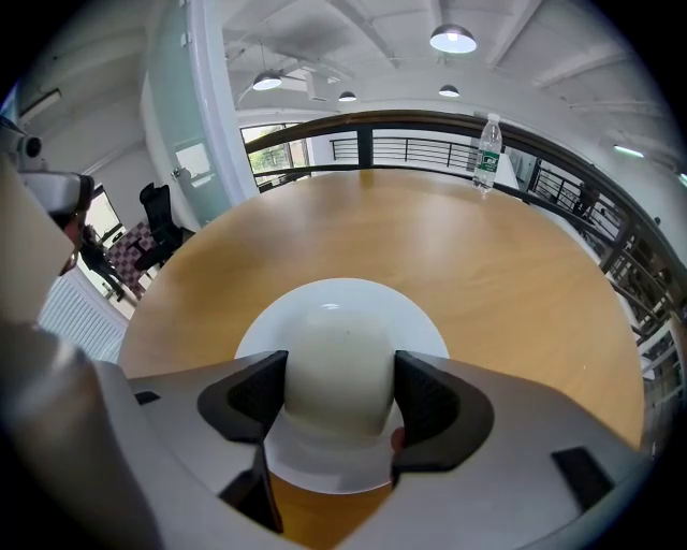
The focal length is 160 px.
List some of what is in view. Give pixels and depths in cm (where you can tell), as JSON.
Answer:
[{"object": "water bottle", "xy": [487, 152]}, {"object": "white plate", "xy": [345, 292], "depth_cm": 14.6}, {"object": "dark railing", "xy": [409, 121]}]

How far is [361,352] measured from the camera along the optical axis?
3.02 inches

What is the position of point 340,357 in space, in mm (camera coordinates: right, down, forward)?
(0, 43, 75)

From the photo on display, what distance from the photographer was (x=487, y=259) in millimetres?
177

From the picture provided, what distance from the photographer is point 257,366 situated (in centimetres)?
6.2

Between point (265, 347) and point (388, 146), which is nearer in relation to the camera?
point (265, 347)

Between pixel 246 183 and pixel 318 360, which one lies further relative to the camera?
pixel 246 183

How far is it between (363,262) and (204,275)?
0.813 feet

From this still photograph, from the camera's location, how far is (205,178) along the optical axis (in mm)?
858

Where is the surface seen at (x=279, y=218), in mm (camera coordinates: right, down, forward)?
(-129, -111, 324)

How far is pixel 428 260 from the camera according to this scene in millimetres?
187

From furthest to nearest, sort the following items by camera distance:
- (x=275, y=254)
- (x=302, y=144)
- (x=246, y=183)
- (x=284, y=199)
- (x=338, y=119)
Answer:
1. (x=302, y=144)
2. (x=246, y=183)
3. (x=338, y=119)
4. (x=284, y=199)
5. (x=275, y=254)

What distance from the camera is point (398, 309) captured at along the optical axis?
135 millimetres

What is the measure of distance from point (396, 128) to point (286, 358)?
789mm

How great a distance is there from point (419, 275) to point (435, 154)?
638.6 cm

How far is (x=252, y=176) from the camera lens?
0.92m

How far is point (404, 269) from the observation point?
7.12 inches

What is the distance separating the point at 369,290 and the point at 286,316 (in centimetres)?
8.1
